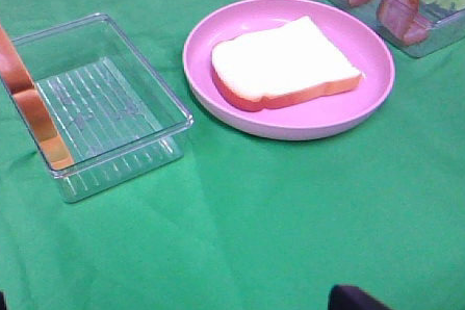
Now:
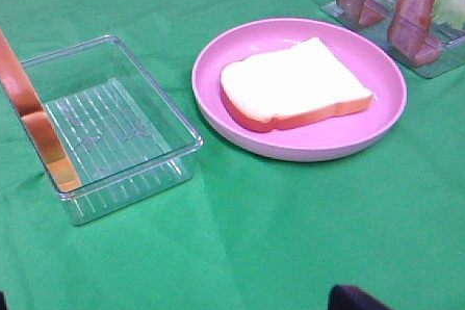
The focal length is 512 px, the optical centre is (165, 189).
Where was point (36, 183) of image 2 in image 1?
[29, 161]
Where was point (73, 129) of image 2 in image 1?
[64, 108]
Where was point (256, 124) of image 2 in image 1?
[246, 103]
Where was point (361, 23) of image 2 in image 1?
[351, 2]
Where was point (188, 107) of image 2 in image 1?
[180, 86]
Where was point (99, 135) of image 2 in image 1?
[91, 114]
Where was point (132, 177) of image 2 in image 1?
[124, 155]
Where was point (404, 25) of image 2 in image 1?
[393, 4]
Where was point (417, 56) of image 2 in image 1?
[406, 36]
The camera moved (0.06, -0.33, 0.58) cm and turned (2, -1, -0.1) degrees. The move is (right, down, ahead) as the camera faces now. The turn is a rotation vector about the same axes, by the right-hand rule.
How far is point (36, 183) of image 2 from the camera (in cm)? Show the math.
Match in image 1: (29, 161)
Lens distortion: small
With the camera's turn undone = (29, 161) rotated by (-2, 1, 0.1) degrees = (39, 179)
Shift in y = 179 − 183 = -4 px, too small to triangulate
Depth ≈ 47.6 cm
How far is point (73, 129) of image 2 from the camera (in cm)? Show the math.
Match in image 1: (64, 108)
Lens distortion: small
With the camera's turn undone = (64, 108) rotated by (-2, 1, 0.1) degrees = (74, 126)
Shift in y = 126 − 129 = -3 px, too small to triangulate
Depth ≈ 52.3 cm
